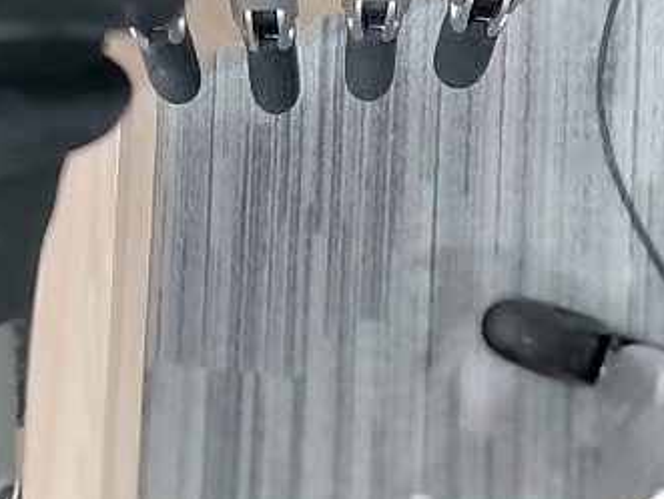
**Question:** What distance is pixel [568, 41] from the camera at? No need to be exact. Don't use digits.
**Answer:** Six hundred forty-eight millimetres.

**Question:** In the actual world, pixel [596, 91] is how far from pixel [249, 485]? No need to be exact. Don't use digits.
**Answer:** Five hundred forty-one millimetres.

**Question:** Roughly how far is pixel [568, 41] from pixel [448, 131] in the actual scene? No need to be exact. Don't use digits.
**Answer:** One hundred thirty-nine millimetres.

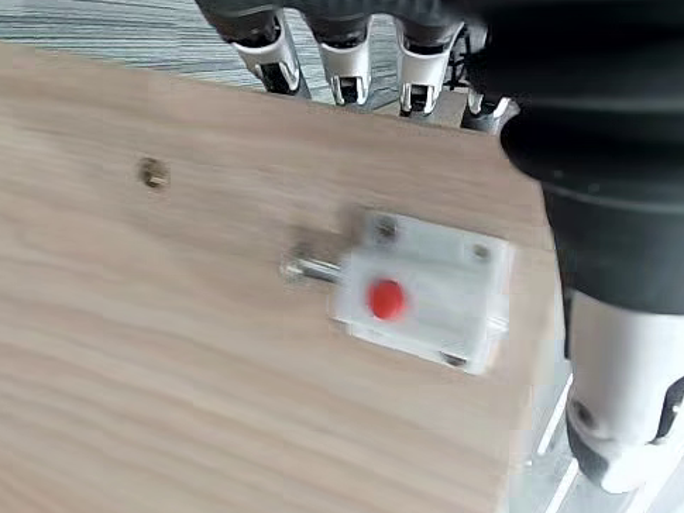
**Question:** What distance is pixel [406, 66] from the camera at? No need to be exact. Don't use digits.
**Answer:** One hundred fifty millimetres.

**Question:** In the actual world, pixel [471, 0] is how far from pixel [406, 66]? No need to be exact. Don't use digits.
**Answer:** Ninety-six millimetres.

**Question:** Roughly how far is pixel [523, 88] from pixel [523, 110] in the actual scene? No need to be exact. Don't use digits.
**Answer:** Seven millimetres.

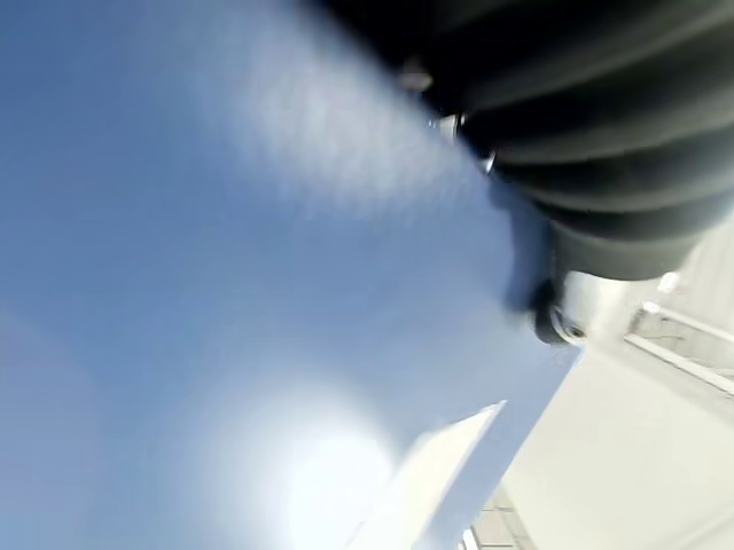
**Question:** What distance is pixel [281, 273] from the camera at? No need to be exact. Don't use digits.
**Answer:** Sixty-eight millimetres.

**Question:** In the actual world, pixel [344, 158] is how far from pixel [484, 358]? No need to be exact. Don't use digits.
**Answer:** Eighty-six millimetres.

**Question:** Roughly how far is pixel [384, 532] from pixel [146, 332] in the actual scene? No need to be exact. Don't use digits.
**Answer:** One hundred nine millimetres.

